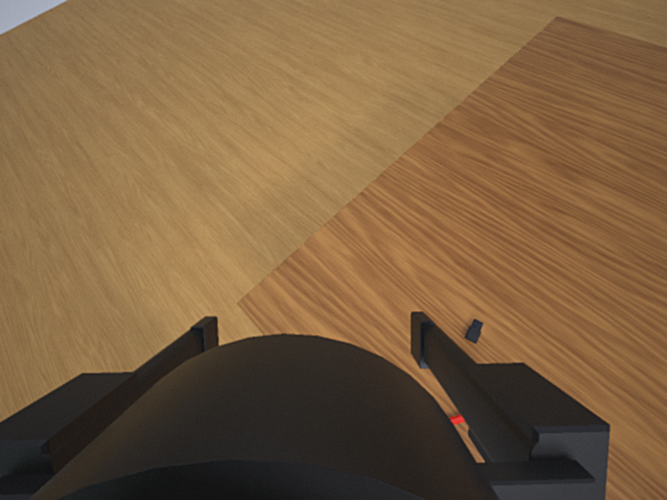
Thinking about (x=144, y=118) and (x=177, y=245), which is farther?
(x=144, y=118)

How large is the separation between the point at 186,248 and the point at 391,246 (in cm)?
123.8

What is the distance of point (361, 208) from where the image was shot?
494 mm

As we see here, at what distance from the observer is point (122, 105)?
197.9 centimetres

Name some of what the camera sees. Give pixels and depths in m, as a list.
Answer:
- plug (474, 331): 0.380 m

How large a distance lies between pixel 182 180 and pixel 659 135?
70.05 inches

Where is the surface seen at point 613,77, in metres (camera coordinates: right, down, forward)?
(0.532, -0.328, 0.552)

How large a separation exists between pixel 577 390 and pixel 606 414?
0.107 ft

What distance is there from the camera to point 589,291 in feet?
1.282

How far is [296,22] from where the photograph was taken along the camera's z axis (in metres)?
2.165

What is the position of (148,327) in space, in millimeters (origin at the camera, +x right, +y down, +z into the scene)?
(-794, 333, 1244)

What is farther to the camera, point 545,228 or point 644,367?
point 545,228

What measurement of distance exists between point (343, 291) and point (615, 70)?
0.680 meters

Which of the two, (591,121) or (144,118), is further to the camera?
(144,118)

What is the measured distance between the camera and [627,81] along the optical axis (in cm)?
54.3

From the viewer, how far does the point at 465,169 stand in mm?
502

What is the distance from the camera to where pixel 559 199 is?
45.5cm

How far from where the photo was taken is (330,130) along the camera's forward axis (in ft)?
5.330
